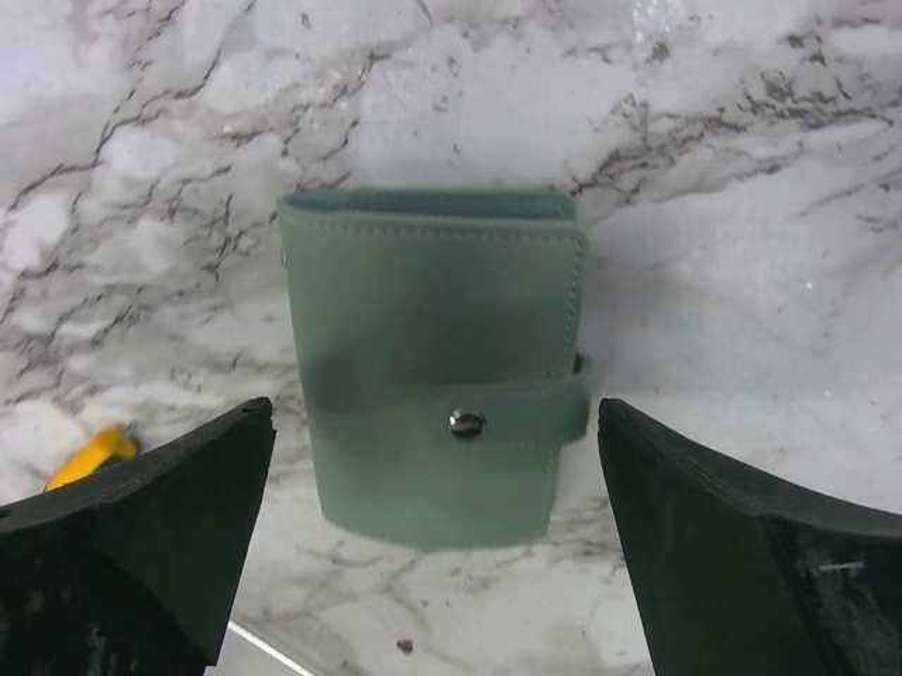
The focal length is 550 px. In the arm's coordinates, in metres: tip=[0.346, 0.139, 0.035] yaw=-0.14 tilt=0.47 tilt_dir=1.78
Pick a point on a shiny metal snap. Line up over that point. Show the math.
Shiny metal snap: at (465, 420)
Spot straight below the gripper: (433, 414)
Offset right in the image: about 0.009 m
Offset up in the image: about 0.001 m
Image right, in the arm's axes = (cos(yaw), sin(yaw)) = (cos(-0.14), sin(-0.14)) = (0.990, -0.140)
Image up, in the arm's axes = (-sin(yaw), cos(yaw)) = (0.140, 0.990)
Move = offset right * image right + offset up * image up = 0.009 * (0.990, -0.140) + 0.001 * (0.140, 0.990) = (0.009, 0.000) m
Target = tip + move = (0.346, 0.139) + (0.009, 0.000) = (0.355, 0.139) m
Length of the move = sqrt(0.009^2 + 0.000^2) = 0.009 m
Lined up to begin with (within 0.02 m)? 0.009 < 0.02, so yes
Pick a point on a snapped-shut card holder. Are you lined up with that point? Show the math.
Snapped-shut card holder: at (424, 311)
Spot straight below the gripper: (433, 414)
Offset right in the image: about -0.001 m
Offset up in the image: about 0.030 m
Image right, in the arm's axes = (cos(yaw), sin(yaw)) = (cos(-0.14), sin(-0.14)) = (0.990, -0.140)
Image up, in the arm's axes = (-sin(yaw), cos(yaw)) = (0.140, 0.990)
Move = offset right * image right + offset up * image up = -0.001 * (0.990, -0.140) + 0.030 * (0.140, 0.990) = (0.003, 0.030) m
Target = tip + move = (0.346, 0.139) + (0.003, 0.030) = (0.349, 0.169) m
Length of the move = sqrt(0.003^2 + 0.030^2) = 0.030 m
Lined up (within 0.02 m)? 0.030 >= 0.02, so no
